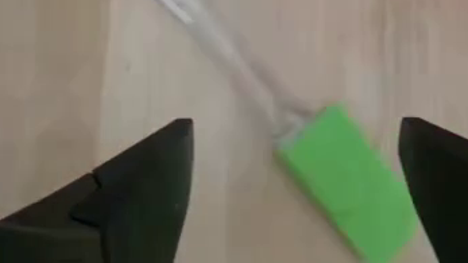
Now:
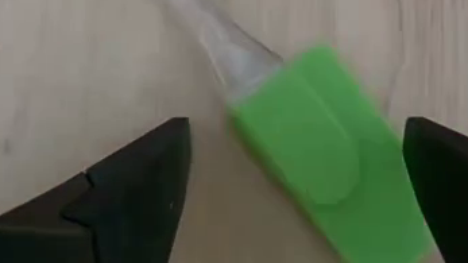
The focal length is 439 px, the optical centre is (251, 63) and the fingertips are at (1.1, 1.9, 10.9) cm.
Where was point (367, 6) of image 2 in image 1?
[364, 76]
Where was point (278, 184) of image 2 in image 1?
[310, 198]
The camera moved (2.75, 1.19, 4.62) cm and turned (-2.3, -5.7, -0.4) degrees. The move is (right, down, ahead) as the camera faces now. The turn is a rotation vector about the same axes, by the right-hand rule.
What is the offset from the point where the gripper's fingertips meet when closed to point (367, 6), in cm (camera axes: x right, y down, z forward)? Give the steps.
Same point in image 1: (364, 76)
Lens distortion: small
Corrected for the turn = (364, 76) rotated by (2.3, 5.7, 0.4) degrees = (412, 59)
Parallax in y = 59 − 6 = 53 px
Pixels from centre = 59 − 63 = -4 px
Depth = (focal length × move down − pixels from centre × move ahead) / parallax = (439 × 1.19 − (-4) × 4.62) / 53 = (522.41 − (-18.48)) / 53 = 540.89 / 53 = 10.2 cm
Right of the camera = (x − centre x) × depth / focal length = (367 − 251) × 10.2 / 439 = 2.7 cm
Down from the camera = (y − centre y) × depth / focal length = (6 − 63) × 10.2 / 439 = -1.3 cm
Offset = (right, down, depth) − fingertips = (2.7, -1.3, 10.2) − (1.1, 1.9, 10.9) = (1.6, -3.2, -0.7) cm
Between the fingers? no
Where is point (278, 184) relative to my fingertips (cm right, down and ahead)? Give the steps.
Same point in image 1: (310, 198)
Lens distortion: small
Corrected for the turn = (310, 198) rotated by (2.3, 5.7, 0.4) degrees = (353, 182)
Parallax in x = 353 − 278 = 75 px
Pixels from centre = 353 − 251 = 102 px
Depth = (focal length × move right − pixels from centre × move ahead) / parallax = (439 × 2.75 − 102 × 4.62) / 75 = (1207.25 − 471.24) / 75 = 736.01 / 75 = 9.8 cm
Right of the camera = (x − centre x) × depth / focal length = (278 − 251) × 9.8 / 439 = 0.6 cm
Down from the camera = (y − centre y) × depth / focal length = (184 − 63) × 9.8 / 439 = 2.7 cm
Offset = (right, down, depth) − fingertips = (0.6, 2.7, 9.8) − (1.1, 1.9, 10.9) = (-0.5, 0.8, -1.1) cm
Between the fingers? yes
